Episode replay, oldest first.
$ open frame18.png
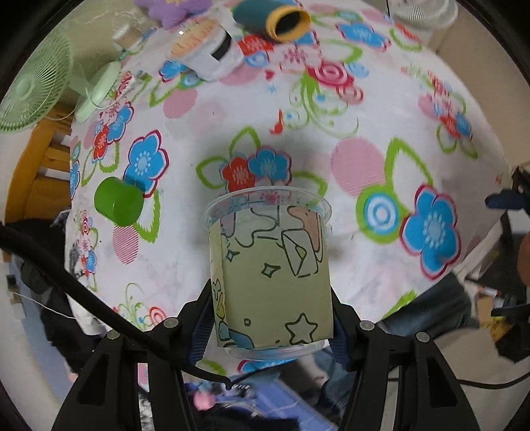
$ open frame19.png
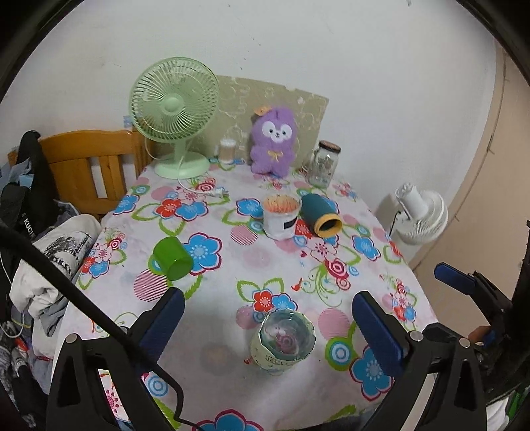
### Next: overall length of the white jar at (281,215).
About 3.8 inches.

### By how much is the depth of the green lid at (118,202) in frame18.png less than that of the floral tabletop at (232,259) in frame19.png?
6.7 inches.

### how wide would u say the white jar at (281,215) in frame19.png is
About 2.5 inches.

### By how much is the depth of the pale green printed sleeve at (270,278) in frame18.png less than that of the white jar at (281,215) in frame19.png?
11.1 inches.

